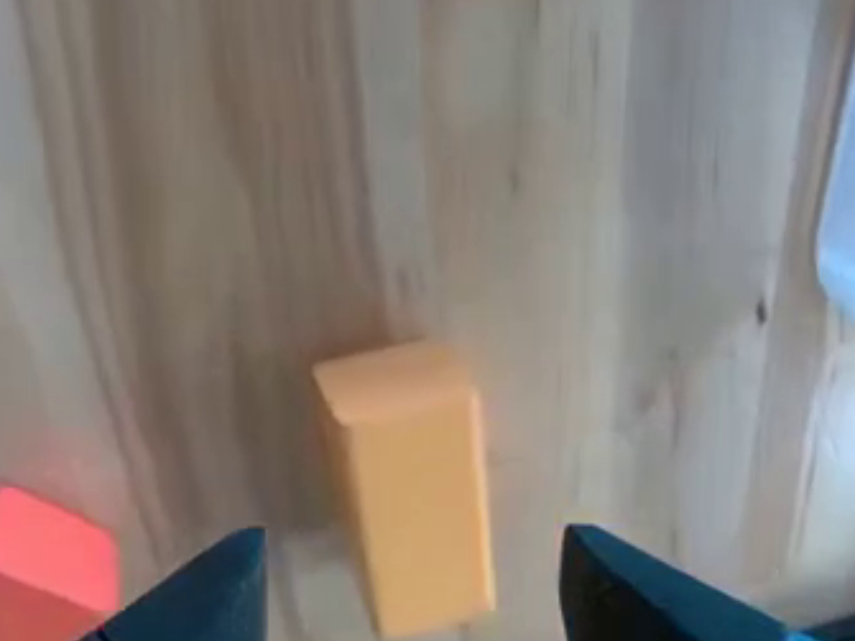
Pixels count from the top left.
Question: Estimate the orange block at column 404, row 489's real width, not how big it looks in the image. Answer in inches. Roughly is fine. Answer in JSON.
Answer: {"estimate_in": 1}

